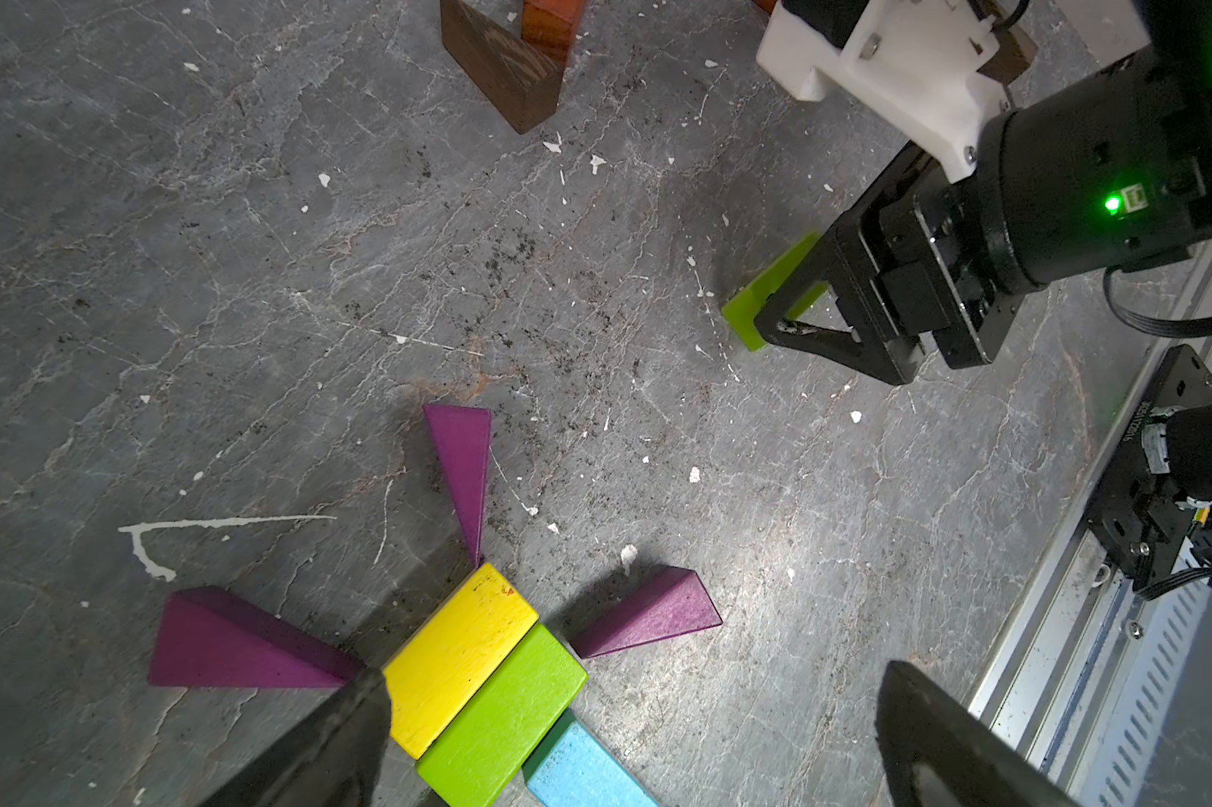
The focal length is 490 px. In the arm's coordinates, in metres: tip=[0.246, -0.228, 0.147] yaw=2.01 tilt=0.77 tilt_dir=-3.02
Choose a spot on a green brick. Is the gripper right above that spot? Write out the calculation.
Green brick: pixel (471, 760)
Going straight down, the gripper lands at: (547, 619)
Gap right in the picture ≈ -0.029 m
Gap up in the picture ≈ -0.040 m
Picture right, in the arm's axes = (cos(yaw), sin(yaw)) = (cos(2.01), sin(2.01)) = (-0.425, 0.905)
Picture up, in the arm's axes = (-sin(yaw), cos(yaw)) = (-0.905, -0.425)
Move = gap right × picture right + gap up × picture up = -0.029 × (-0.425, 0.905) + (-0.040) × (-0.905, -0.425) = (0.049, -0.009) m
Target = tip + move = (0.246, -0.228) + (0.049, -0.009) = (0.295, -0.237) m
Distance to move = √(0.049² + (-0.009)²) = 0.050 m
Lined up (within 0.02 m)? 0.050 ≥ 0.02, so no
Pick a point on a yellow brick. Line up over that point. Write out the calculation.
Yellow brick: pixel (442, 665)
Going straight down, the gripper lands at: (547, 619)
Gap right in the picture ≈ -0.041 m
Gap up in the picture ≈ -0.010 m
Picture right, in the arm's axes = (cos(yaw), sin(yaw)) = (cos(2.01), sin(2.01)) = (-0.425, 0.905)
Picture up, in the arm's axes = (-sin(yaw), cos(yaw)) = (-0.905, -0.425)
Move = gap right × picture right + gap up × picture up = -0.041 × (-0.425, 0.905) + (-0.010) × (-0.905, -0.425) = (0.026, -0.033) m
Target = tip + move = (0.246, -0.228) + (0.026, -0.033) = (0.272, -0.261) m
Distance to move = √(0.026² + (-0.033)²) = 0.042 m
Lined up already (within 0.02 m)? 0.042 ≥ 0.02, so no
